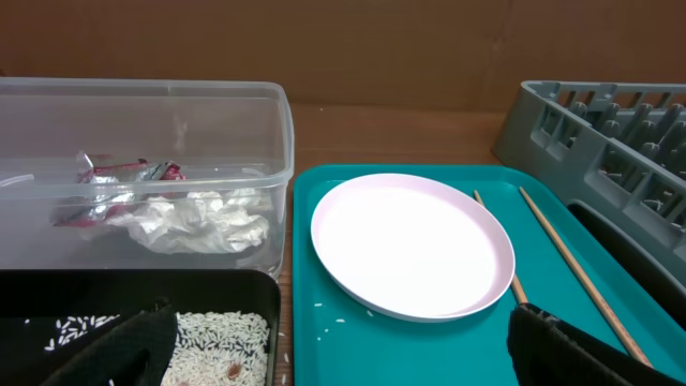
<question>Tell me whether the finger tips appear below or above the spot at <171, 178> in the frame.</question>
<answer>below</answer>
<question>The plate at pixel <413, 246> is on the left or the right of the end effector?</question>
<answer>right</answer>
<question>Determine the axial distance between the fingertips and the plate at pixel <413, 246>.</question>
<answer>about 20.7 cm</answer>
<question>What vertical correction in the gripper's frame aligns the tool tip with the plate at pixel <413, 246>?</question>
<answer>down by 11.9 cm</answer>
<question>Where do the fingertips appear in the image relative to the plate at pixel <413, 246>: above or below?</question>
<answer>below</answer>
